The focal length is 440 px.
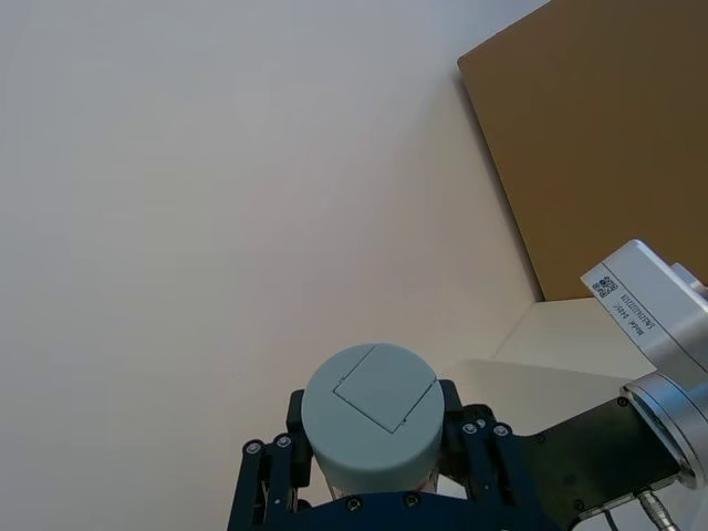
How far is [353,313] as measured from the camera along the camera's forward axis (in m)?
0.590

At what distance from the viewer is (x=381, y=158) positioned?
661 millimetres

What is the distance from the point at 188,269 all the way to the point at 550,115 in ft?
2.071

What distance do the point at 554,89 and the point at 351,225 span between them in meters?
0.423

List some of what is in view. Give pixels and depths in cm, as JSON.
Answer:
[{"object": "brown board", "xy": [597, 145], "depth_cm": 70.4}]

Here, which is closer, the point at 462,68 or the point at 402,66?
the point at 402,66

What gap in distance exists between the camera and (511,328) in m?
0.828

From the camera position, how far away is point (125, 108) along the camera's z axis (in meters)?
0.432

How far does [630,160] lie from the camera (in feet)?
2.243

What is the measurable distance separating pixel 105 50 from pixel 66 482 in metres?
0.396

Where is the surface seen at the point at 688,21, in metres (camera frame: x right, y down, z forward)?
(0.449, -0.321, 0.584)

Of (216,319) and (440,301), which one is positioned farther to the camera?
(440,301)

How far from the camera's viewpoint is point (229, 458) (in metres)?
0.447

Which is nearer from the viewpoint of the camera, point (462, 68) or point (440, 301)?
point (440, 301)

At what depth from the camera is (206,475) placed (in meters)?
0.429

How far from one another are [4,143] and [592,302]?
0.868 metres

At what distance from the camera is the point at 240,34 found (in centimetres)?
52.3

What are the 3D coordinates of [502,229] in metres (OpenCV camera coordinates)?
(0.295, -0.059, 0.875)
